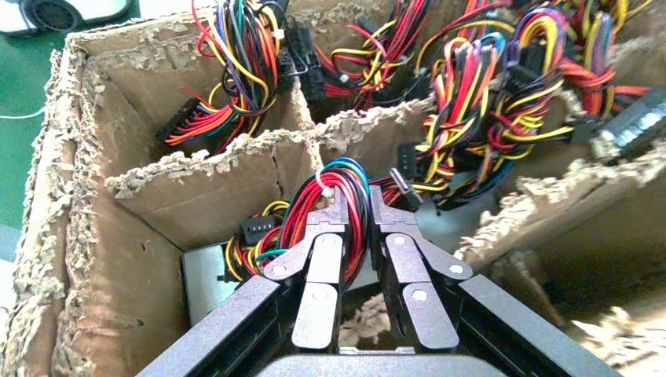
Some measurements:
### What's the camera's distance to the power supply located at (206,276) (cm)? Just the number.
24.9

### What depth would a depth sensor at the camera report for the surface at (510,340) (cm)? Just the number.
7.8

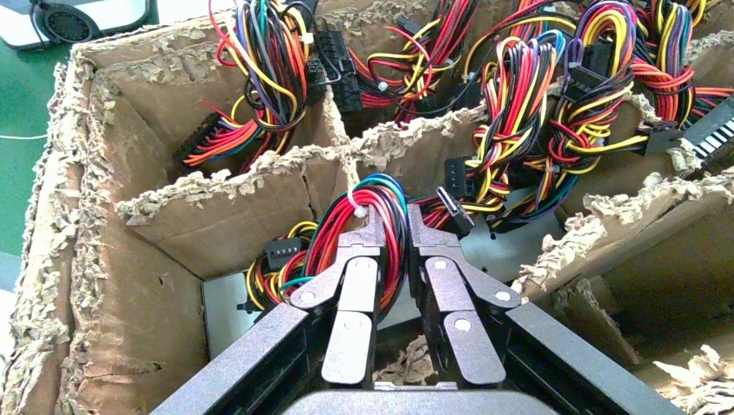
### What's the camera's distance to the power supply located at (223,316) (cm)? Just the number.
24.5

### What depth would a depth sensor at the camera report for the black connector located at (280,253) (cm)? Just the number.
20.1

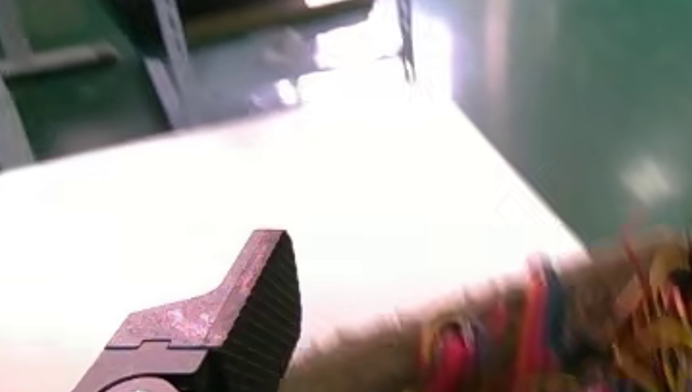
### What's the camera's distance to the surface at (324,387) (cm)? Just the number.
40.3

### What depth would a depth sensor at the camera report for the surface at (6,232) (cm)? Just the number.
87.4

